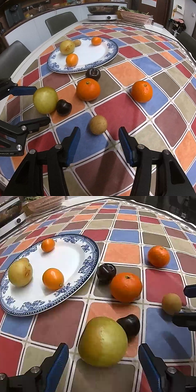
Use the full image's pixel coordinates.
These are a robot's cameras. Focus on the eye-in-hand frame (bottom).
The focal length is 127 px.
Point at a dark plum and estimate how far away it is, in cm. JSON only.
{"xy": [128, 325], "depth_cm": 13.0}
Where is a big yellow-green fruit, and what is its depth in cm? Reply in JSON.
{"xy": [102, 341], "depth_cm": 9.9}
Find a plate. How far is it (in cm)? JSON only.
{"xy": [84, 271], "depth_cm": 18.5}
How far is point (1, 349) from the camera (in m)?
0.145
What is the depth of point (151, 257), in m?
0.183
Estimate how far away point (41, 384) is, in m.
0.063
